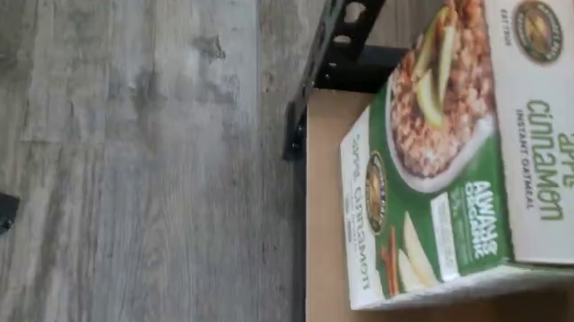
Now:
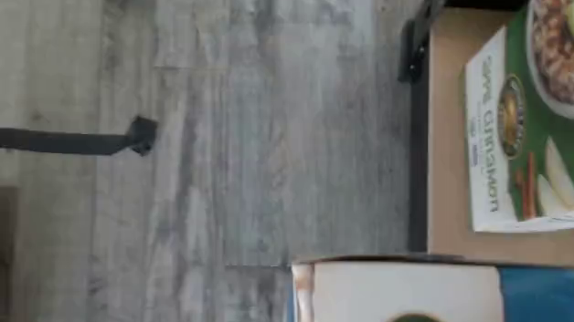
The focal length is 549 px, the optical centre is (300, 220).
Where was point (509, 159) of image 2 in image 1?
[375, 234]
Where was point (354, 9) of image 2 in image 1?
[238, 89]
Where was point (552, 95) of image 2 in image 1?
[407, 170]
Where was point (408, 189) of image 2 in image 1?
[293, 269]
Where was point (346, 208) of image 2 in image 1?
[228, 289]
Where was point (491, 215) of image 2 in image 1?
[364, 293]
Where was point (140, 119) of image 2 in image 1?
[1, 194]
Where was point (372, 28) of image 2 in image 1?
[256, 109]
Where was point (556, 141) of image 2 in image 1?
[411, 215]
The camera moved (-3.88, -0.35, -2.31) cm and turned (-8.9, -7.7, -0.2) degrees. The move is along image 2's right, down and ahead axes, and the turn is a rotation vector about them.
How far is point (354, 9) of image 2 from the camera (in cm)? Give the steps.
Same point in image 1: (238, 89)
Lens distortion: small
Without the rotation = (238, 89) rotated by (8.9, 7.7, 0.2) degrees = (312, -4)
Shift in x = 312 − 354 = -42 px
Pixels from centre = 312 − 300 = 12 px
Depth = (focal length × move right − pixels from centre × move ahead) / shift = (549 × (-3.88) − 12 × (-2.31)) / (-42) = (-2130.12 − (-27.72)) / (-42) = -2102.4 / (-42) = 50.1 cm
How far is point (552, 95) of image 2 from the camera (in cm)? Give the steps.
Same point in image 1: (407, 170)
Lens distortion: small
Without the rotation = (407, 170) rotated by (8.9, 7.7, 0.2) degrees = (491, 79)
Shift in x = 491 − 552 = -61 px
Pixels from centre = 491 − 300 = 191 px
Depth = (focal length × move right − pixels from centre × move ahead) / shift = (549 × (-3.88) − 191 × (-2.31)) / (-61) = (-2130.12 − (-441.21)) / (-61) = -1688.91 / (-61) = 27.7 cm
